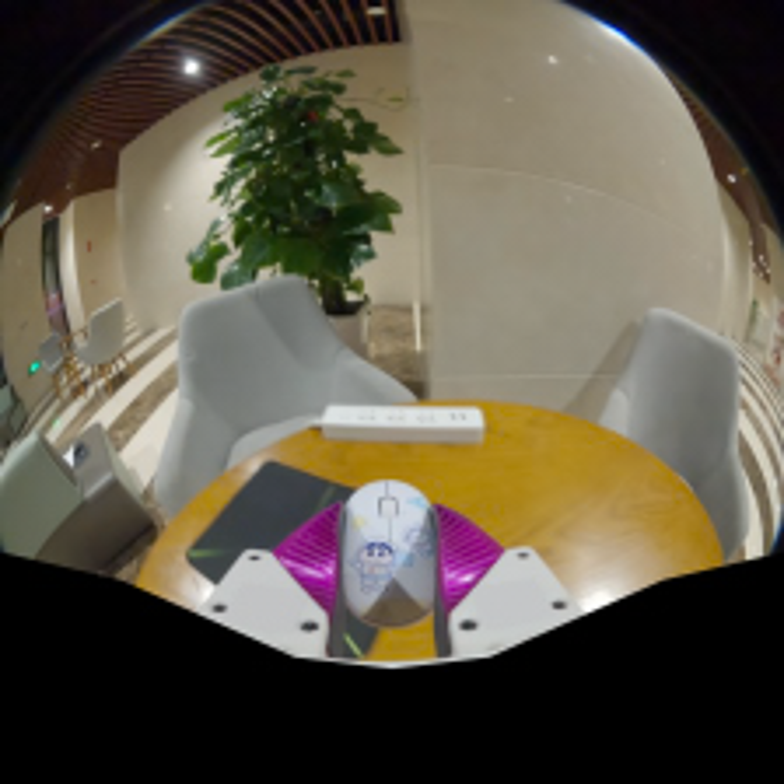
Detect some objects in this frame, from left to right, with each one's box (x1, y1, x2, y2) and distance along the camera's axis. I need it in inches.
gray chair: [154, 276, 413, 514], 36.5 in
black mouse pad: [186, 462, 378, 658], 14.0 in
green potted plant: [189, 63, 402, 322], 40.8 in
white power strip: [318, 406, 486, 444], 16.8 in

